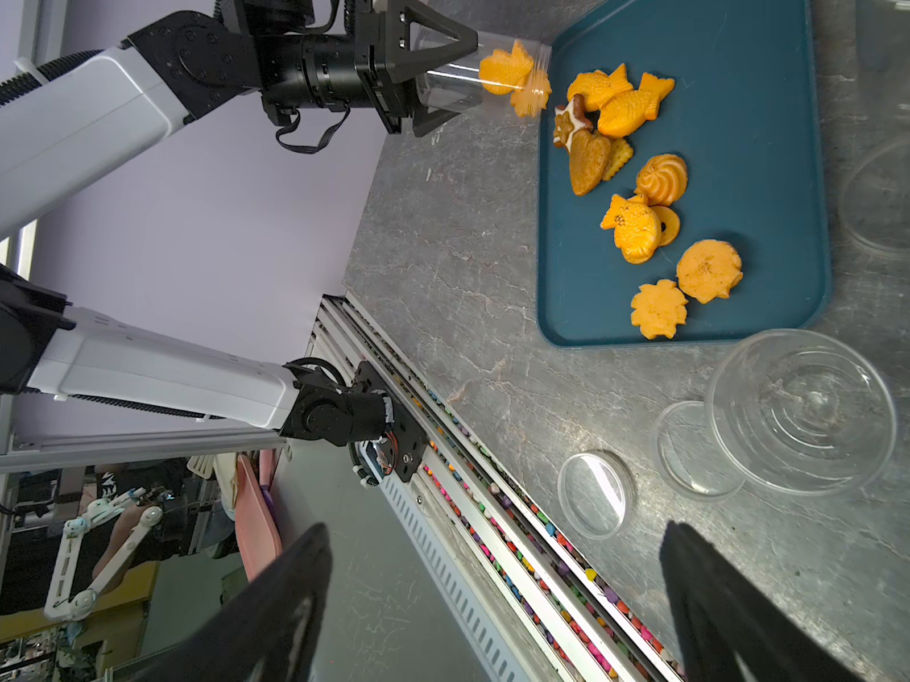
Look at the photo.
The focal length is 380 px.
- How far must the jaws travel forward to reach the level of the tipped jar? Give it in cm.
- About 32.2 cm.
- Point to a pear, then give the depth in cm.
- I don't see the pear anywhere in the frame.
